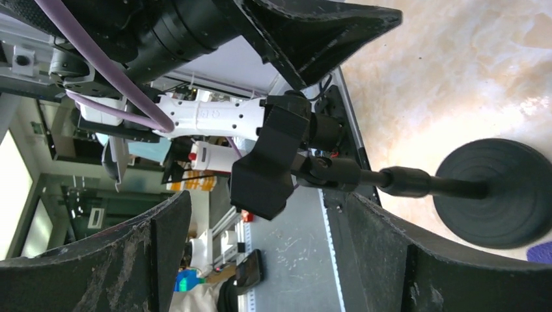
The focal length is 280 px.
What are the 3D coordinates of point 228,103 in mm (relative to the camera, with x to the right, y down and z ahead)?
(-78, -88, 458)

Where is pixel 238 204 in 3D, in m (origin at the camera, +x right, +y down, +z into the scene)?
(-0.019, 0.023, 0.141)

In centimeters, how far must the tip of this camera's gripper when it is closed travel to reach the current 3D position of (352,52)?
12.6

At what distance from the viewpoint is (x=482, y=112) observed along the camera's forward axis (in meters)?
0.302

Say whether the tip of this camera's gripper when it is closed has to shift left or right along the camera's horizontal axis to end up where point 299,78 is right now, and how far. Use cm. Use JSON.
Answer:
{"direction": "right", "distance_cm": 2.1}

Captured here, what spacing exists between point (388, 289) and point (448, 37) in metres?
0.366

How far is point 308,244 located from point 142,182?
4.933 meters

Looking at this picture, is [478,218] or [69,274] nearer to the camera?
[69,274]

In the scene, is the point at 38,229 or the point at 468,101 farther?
the point at 38,229

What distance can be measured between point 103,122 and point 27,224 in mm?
4928

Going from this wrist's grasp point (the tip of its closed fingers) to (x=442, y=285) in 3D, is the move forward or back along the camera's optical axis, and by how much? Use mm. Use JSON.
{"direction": "back", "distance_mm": 85}

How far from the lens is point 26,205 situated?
407.0cm

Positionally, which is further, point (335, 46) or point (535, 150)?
point (535, 150)

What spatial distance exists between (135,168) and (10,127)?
1.727 metres

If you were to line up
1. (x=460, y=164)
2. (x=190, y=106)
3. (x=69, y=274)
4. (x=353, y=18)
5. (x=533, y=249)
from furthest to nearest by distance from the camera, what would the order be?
(x=190, y=106), (x=460, y=164), (x=533, y=249), (x=353, y=18), (x=69, y=274)

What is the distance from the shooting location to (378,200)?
0.417 m

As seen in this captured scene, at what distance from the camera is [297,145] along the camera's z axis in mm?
177

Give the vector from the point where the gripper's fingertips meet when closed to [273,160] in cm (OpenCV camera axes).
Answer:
(0.2, -1.9, 2.0)

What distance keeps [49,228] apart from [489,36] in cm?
568.2

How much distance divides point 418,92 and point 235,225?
0.717 meters

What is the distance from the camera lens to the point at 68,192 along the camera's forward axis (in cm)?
441.7

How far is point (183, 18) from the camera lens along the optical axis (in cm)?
19.2

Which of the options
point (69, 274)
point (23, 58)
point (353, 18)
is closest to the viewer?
point (69, 274)

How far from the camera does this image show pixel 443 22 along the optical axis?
14.06 inches

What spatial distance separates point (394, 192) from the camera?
219 millimetres

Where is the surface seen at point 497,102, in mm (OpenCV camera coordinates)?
(230, -58, 289)

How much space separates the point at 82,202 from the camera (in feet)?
14.747
